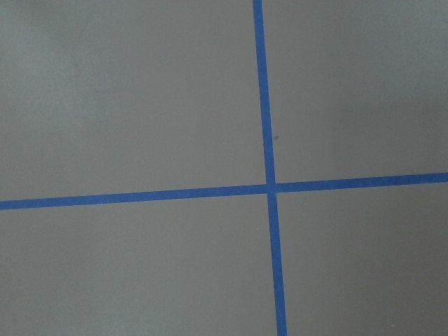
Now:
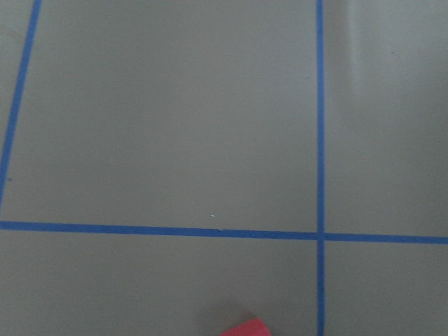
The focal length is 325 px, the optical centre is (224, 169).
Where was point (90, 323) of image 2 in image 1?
[394, 284]
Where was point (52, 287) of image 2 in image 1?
[344, 249]
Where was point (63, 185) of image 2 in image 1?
[332, 138]
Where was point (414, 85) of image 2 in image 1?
out of view
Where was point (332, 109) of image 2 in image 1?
out of view
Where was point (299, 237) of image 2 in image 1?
out of view
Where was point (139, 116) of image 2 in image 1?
[402, 44]
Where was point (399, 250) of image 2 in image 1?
out of view
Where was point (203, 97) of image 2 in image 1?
out of view
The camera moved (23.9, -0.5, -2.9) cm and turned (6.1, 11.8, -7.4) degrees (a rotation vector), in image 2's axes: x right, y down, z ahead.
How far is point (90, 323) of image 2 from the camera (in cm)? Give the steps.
In image 1: (394, 284)
Lens distortion: small
Corrected for the turn = (394, 284) rotated by (-6.1, -11.8, 7.4) degrees = (304, 330)
Parallax in x = 304 - 90 = 214 px
Pixels from centre = 304 - 224 = 80 px
Depth = (focal length · move right - pixels from centre · move ahead) / parallax = (325 · 23.9 - 80 · (-2.9)) / 214 = (7767.5 - (-232)) / 214 = 7999.5 / 214 = 37.4 cm
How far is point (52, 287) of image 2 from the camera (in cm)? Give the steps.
In image 1: (344, 249)
Lens distortion: small
Corrected for the turn = (344, 249) rotated by (-6.1, -11.8, 7.4) degrees = (262, 292)
Parallax in x = 262 - 52 = 210 px
Pixels from centre = 262 - 224 = 38 px
Depth = (focal length · move right - pixels from centre · move ahead) / parallax = (325 · 23.9 - 38 · (-2.9)) / 210 = (7767.5 - (-110.2)) / 210 = 7877.7 / 210 = 37.5 cm
